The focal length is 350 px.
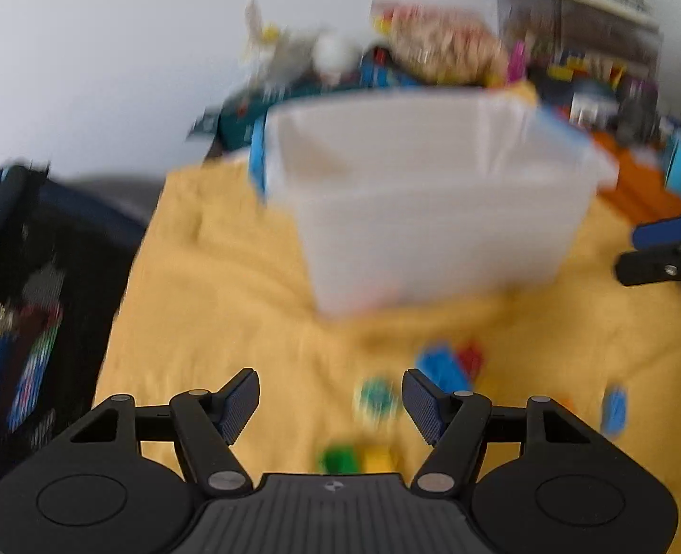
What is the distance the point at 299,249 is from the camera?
0.34 metres

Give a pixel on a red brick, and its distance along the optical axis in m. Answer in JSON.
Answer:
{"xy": [473, 358], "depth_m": 0.231}

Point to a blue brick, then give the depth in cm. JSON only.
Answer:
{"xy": [442, 367], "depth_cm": 22.1}

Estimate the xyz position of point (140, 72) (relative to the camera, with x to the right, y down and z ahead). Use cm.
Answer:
(-42.1, -44.5, 57.4)

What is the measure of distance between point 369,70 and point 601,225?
446 millimetres

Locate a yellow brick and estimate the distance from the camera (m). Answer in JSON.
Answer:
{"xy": [378, 460], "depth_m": 0.180}

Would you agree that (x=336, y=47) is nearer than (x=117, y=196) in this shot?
Yes

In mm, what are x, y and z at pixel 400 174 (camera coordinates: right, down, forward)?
(63, -107, 357)

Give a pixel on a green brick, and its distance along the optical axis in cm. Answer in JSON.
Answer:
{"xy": [340, 460], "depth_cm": 18.5}

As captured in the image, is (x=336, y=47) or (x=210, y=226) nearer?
(x=210, y=226)

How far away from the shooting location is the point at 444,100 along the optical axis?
0.31m

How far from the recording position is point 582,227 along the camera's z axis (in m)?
0.35

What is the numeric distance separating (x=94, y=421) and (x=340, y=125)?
0.31 metres

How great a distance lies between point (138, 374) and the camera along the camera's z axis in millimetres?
238

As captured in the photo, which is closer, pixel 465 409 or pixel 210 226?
pixel 465 409

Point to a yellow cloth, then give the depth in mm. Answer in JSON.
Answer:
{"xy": [217, 282], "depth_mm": 317}

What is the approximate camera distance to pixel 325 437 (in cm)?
21.1

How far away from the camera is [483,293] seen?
11.11 inches

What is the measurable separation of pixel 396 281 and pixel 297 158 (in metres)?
0.15

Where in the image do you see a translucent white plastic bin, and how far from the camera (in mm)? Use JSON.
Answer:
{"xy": [426, 196], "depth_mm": 202}

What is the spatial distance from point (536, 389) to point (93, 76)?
919 mm

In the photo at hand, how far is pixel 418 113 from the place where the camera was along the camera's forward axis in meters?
0.32

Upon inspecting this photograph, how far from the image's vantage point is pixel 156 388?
0.23 m
